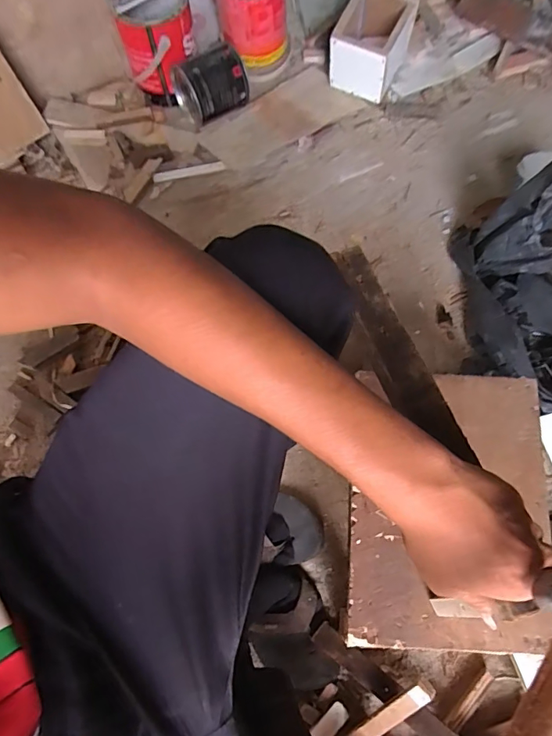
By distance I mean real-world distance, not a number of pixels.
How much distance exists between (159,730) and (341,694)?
1.190 feet

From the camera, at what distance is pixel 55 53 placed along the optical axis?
1.12 m

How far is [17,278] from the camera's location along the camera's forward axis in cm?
24.2

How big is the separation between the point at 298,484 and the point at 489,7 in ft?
3.90

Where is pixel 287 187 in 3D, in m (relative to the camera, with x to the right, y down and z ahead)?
(0.030, -0.348, 1.023)

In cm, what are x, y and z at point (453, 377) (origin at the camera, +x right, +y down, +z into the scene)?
(22.4, 1.8, 56.6)

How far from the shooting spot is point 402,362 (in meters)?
0.38

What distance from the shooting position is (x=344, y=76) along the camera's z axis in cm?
110.2

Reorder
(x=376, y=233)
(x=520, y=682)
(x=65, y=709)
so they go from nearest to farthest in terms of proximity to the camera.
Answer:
(x=65, y=709) < (x=520, y=682) < (x=376, y=233)

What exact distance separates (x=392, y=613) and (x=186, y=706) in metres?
0.22

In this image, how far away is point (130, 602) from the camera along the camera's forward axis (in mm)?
361

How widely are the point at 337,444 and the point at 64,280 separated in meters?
0.17

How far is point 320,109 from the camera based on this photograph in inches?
43.60

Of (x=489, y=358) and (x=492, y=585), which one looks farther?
(x=489, y=358)

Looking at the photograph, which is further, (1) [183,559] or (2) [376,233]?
(2) [376,233]

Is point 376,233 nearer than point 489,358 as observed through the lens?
No

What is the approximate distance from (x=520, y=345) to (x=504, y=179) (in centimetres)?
42.7

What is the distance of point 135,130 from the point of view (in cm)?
112.9

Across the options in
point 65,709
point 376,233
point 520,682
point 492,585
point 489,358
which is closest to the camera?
point 492,585

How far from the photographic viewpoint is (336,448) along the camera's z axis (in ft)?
0.87

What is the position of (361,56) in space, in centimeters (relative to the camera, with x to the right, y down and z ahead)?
(18.2, -60.7, 105.3)

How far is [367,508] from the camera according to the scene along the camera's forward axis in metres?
0.50

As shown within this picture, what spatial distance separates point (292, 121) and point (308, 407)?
985mm
